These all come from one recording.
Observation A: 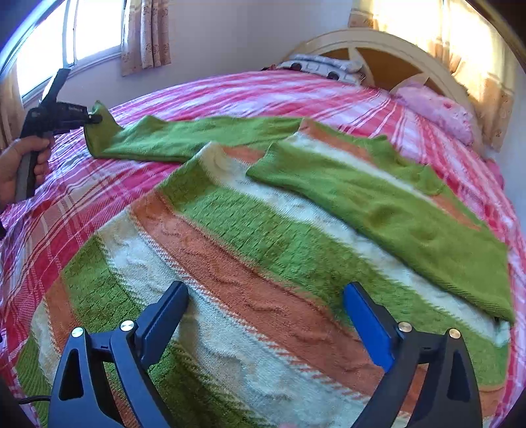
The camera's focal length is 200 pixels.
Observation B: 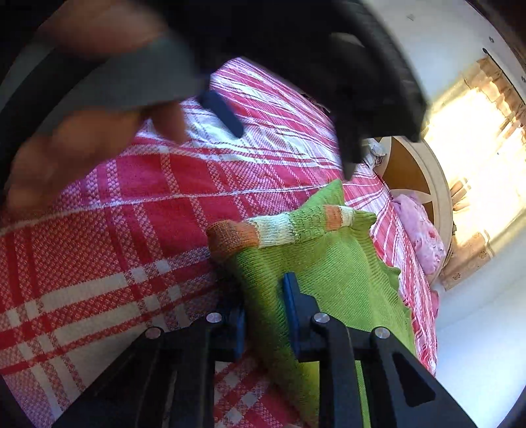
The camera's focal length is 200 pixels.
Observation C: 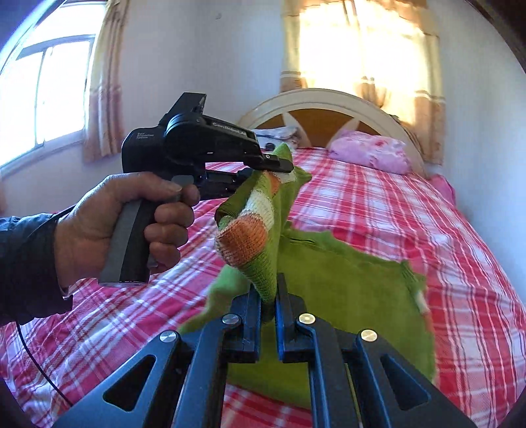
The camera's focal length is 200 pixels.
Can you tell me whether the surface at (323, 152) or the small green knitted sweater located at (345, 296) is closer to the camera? the small green knitted sweater located at (345, 296)
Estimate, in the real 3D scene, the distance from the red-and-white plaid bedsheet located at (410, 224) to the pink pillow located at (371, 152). About 812 mm.
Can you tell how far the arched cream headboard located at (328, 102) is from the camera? Looks like 1347 mm.
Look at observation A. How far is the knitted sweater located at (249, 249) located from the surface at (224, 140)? About 187 mm apart.
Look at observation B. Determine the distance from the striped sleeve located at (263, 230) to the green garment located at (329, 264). Best guess: 70 mm.
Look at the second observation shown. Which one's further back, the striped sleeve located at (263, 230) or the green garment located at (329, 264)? That's the green garment.
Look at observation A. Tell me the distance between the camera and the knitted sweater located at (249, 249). Its depth is about 129 mm.
